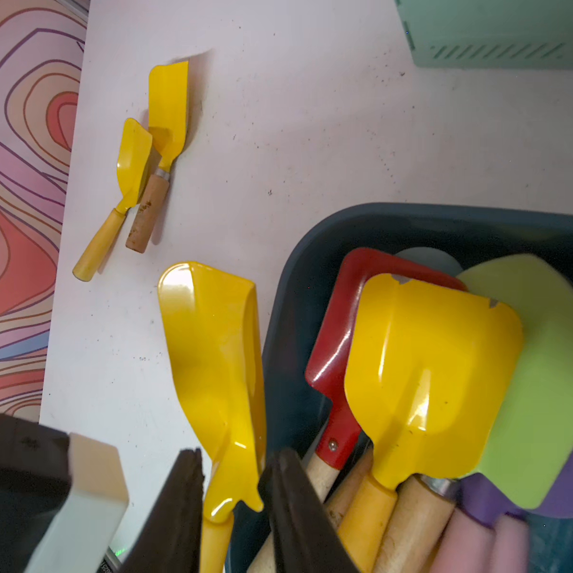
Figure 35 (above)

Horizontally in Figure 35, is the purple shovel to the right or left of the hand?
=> right
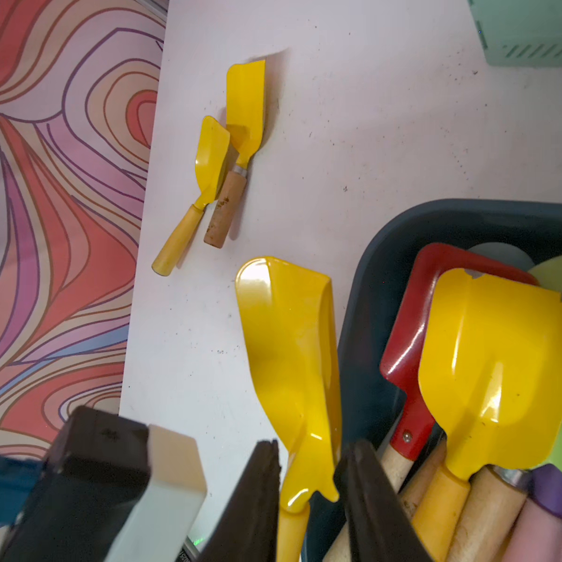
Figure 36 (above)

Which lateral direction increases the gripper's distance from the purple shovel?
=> left
